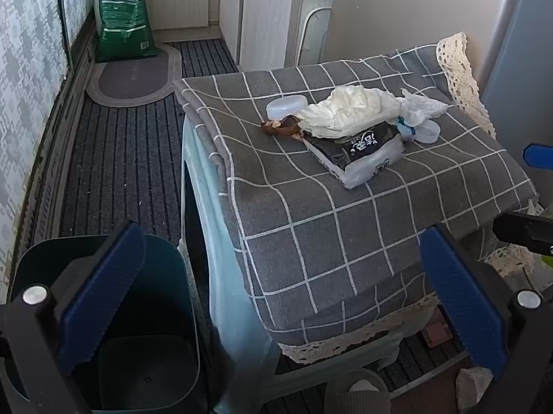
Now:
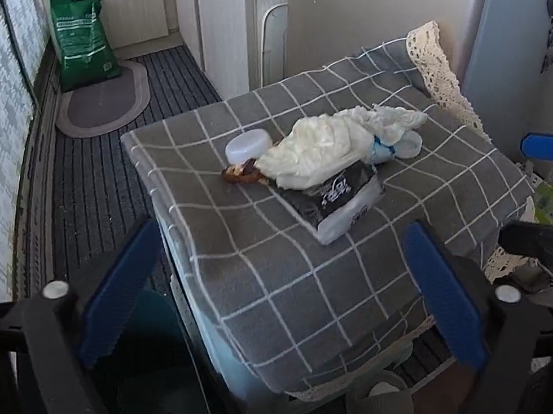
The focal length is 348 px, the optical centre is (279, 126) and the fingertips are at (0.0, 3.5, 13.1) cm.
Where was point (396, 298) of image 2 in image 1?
[402, 258]
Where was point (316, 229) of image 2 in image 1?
[343, 171]
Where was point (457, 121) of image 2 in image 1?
[474, 124]
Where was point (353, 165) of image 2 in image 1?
[381, 123]
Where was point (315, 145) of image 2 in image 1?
[350, 106]
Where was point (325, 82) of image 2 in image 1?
[360, 72]
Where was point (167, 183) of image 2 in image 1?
[215, 119]
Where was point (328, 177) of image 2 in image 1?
[358, 130]
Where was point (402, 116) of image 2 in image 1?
[425, 103]
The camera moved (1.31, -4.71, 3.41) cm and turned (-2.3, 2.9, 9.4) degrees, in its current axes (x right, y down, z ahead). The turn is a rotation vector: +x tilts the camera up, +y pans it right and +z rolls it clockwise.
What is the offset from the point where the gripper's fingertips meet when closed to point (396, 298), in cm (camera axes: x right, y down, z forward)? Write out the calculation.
Match in image 1: (402, 258)
Lens distortion: too large to triangulate
Depth by eye ≈ 21.4 cm
Right of the camera ≈ 8.2 cm
Down from the camera ≈ 12.2 cm
From the fingertips = (right, down, depth) - fingertips = (8.2, 12.2, 21.4) - (0.0, 3.5, 13.1) = (8.2, 8.7, 8.3) cm
Between the fingers? no
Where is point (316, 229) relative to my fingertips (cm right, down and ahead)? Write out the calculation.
Match in image 1: (343, 171)
Lens distortion: small
Without the rotation = (343, 171) rotated by (2.3, -2.9, -9.4) degrees = (330, 147)
Shift in y = 147 - 229 = -82 px
Pixels from centre = 147 - 126 = 21 px
Depth = (focal length · move down - pixels from centre · move ahead) / shift = (348 · (-4.71) - 21 · 3.41) / (-82) = (-1639.08 - 71.61) / (-82) = -1710.69 / (-82) = 20.9 cm
Right of the camera ≈ 2.3 cm
Down from the camera ≈ 6.4 cm
From the fingertips = (right, down, depth) - fingertips = (2.3, 6.4, 20.9) - (0.0, 3.5, 13.1) = (2.3, 2.9, 7.8) cm
Between the fingers? no
